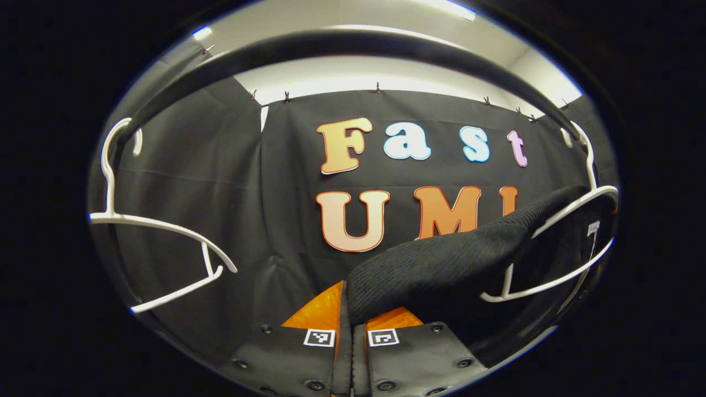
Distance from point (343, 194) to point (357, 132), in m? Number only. 0.346
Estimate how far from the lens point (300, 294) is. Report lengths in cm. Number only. 70.3
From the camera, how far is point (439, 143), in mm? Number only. 730
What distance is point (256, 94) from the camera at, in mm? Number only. 820
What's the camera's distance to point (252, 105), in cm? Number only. 72.1
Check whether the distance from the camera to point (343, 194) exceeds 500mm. Yep
